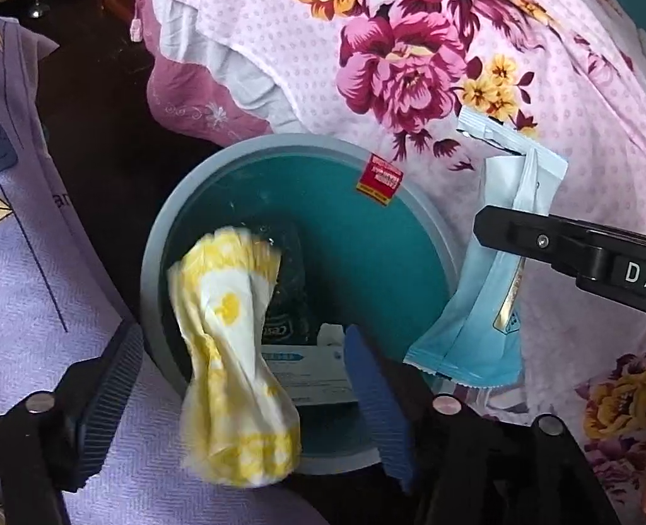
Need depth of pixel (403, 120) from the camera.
30.0 cm

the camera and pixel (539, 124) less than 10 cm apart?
no

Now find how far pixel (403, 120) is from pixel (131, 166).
60.3 cm

